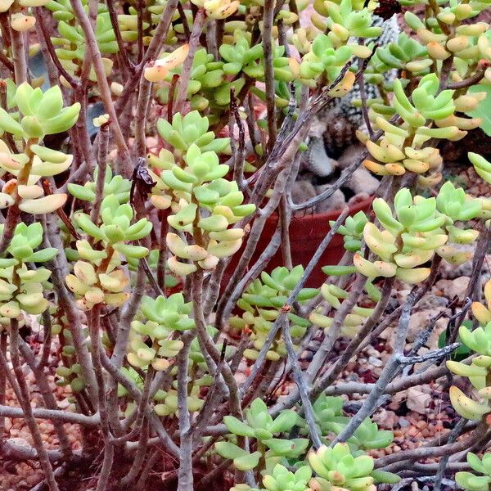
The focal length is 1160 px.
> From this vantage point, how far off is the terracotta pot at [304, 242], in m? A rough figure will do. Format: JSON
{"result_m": 0.72}
